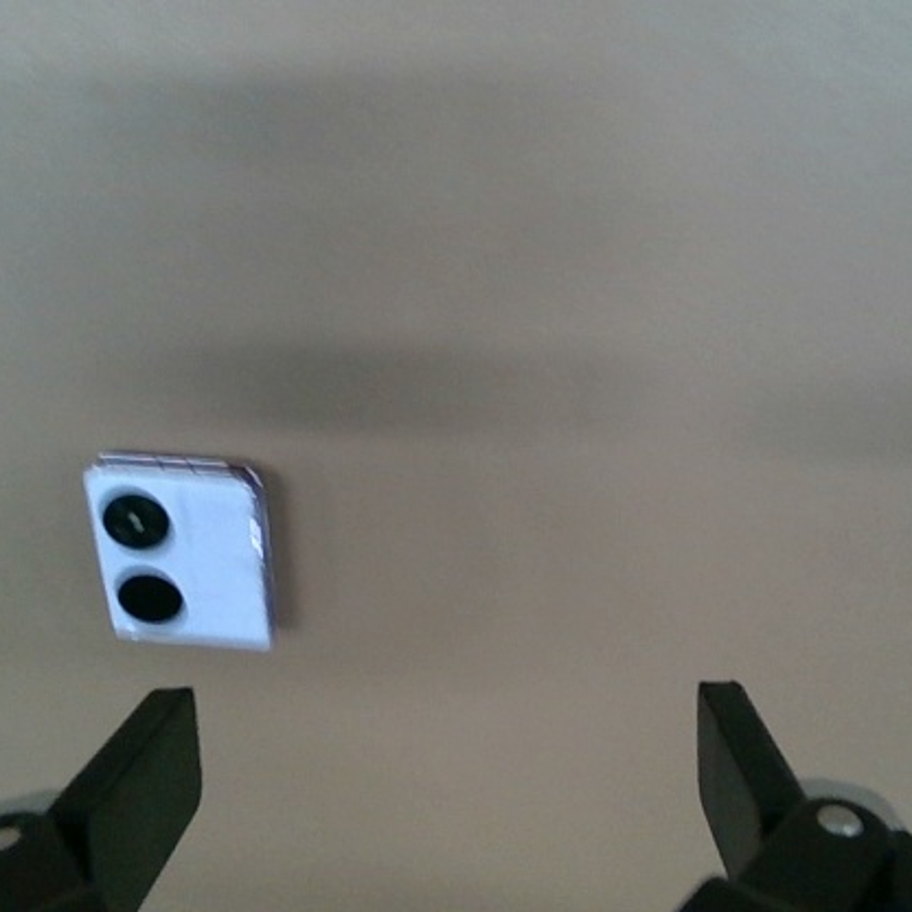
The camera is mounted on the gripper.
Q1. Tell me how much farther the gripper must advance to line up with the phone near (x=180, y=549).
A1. Around 0.189 meters.

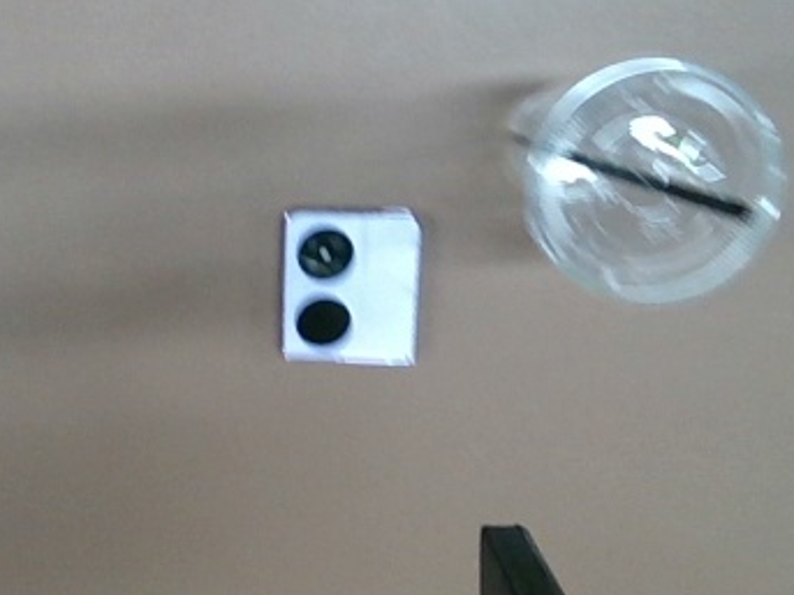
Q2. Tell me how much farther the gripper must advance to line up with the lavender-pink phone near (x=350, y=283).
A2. Around 0.337 meters.

